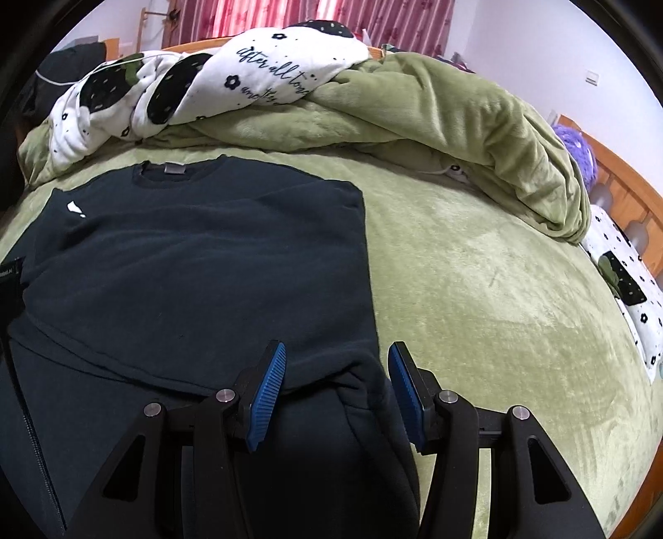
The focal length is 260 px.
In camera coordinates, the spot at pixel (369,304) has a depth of 18 cm.
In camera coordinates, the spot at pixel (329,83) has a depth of 34 cm.
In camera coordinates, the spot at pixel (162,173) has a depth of 30 cm.
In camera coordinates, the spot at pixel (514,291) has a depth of 26 cm.
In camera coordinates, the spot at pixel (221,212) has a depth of 24 cm.
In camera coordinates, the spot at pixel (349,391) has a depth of 14 cm.
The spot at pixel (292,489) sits 10 cm from the camera.
